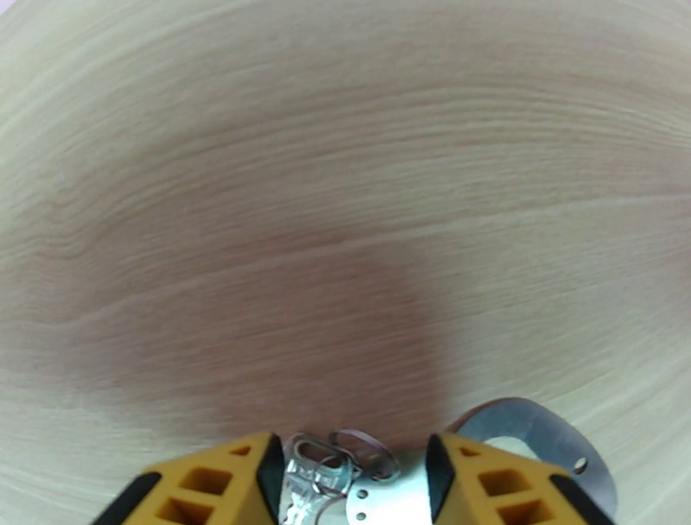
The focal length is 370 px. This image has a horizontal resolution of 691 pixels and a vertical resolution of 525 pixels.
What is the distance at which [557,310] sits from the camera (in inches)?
4.48

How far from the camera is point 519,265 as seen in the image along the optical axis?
11.4cm

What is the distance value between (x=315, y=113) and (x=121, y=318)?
102mm

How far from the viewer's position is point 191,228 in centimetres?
11.4

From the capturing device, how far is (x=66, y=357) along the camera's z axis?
11.1cm

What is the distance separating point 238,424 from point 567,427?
123 mm

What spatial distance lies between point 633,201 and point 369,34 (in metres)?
0.130

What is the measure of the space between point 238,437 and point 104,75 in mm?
167

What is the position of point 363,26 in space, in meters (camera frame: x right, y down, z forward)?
(0.004, -0.096, 0.118)

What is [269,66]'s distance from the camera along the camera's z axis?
0.116 m

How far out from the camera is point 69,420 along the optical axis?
10.9 centimetres

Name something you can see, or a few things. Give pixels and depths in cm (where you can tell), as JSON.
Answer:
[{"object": "small key", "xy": [307, 457], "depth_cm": 11.0}, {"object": "loose ring", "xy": [363, 445]}]

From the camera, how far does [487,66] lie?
0.386 ft

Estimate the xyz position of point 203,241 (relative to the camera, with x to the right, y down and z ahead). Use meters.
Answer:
(-0.050, -0.010, 0.113)

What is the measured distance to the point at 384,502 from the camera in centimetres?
11.0
